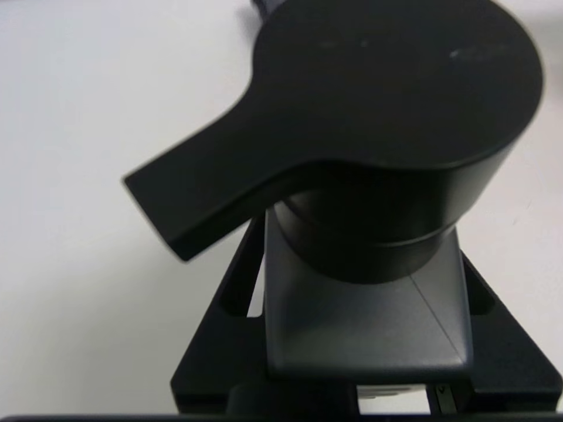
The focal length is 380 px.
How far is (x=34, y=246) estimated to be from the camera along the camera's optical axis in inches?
8.80

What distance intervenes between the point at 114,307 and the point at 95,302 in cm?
1.1

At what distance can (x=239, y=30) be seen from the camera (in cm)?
31.9

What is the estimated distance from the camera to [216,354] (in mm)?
89

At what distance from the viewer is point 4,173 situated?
25.6cm

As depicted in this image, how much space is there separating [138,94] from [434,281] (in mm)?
267

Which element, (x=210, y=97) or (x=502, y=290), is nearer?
(x=502, y=290)

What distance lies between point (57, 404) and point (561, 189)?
284 mm

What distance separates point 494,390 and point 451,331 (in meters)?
0.014

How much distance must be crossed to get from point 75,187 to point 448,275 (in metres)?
0.233

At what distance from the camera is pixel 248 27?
0.319 m

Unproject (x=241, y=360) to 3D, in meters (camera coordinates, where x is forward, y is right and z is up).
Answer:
(0.088, -0.009, -0.035)

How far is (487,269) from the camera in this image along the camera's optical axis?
0.615 feet

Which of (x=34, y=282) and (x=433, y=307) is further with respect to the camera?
(x=34, y=282)

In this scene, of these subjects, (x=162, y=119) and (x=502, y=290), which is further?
(x=162, y=119)

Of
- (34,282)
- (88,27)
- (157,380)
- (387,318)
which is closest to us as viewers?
(387,318)

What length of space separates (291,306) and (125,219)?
0.564 ft

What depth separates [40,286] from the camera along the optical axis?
0.687 feet

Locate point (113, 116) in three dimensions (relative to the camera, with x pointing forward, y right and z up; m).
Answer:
(0.276, -0.118, 0.067)

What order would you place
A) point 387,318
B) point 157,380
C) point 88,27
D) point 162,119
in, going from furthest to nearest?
point 88,27
point 162,119
point 157,380
point 387,318

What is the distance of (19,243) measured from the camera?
0.740 ft

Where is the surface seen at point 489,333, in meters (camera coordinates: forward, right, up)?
(0.087, 0.050, -0.030)

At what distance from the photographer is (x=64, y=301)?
0.203m
